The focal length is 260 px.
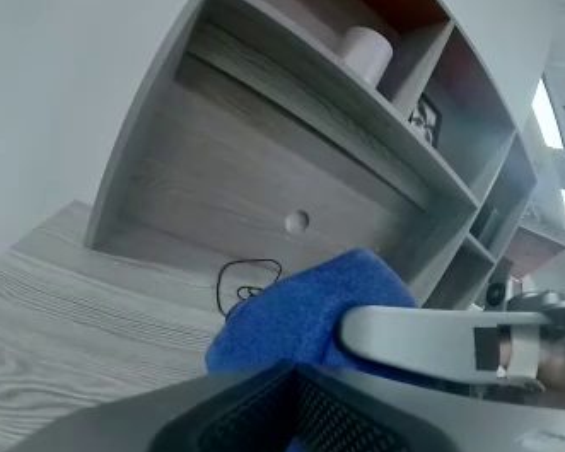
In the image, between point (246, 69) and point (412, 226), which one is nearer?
point (246, 69)

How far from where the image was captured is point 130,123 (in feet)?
0.792

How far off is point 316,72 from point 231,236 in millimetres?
310

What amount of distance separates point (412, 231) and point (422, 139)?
31.4 cm

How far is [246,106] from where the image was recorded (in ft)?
1.321

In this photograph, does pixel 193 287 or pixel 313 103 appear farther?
pixel 313 103

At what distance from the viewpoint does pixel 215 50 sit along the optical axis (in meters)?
0.342

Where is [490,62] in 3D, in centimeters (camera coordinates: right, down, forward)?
(60.4, -49.1, 55.9)

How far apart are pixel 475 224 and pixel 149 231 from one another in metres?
0.799

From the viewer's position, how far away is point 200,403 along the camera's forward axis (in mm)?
64

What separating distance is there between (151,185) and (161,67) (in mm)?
205

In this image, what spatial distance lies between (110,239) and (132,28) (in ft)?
1.049

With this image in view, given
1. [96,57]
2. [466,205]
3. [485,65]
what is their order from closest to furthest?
[96,57], [485,65], [466,205]

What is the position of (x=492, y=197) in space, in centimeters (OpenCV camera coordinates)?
(66.4, -9.9, 67.9)

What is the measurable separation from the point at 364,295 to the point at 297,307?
38 millimetres

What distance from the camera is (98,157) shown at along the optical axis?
1.171 ft

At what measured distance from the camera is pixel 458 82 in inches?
17.85

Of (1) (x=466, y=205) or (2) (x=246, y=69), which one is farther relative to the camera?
(1) (x=466, y=205)

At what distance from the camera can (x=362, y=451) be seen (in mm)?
57

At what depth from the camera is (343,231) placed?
0.559m

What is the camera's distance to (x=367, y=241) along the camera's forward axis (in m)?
0.592

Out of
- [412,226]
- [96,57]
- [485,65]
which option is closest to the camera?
[96,57]

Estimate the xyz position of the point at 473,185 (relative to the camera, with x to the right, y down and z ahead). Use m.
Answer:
(0.440, -0.099, 0.510)
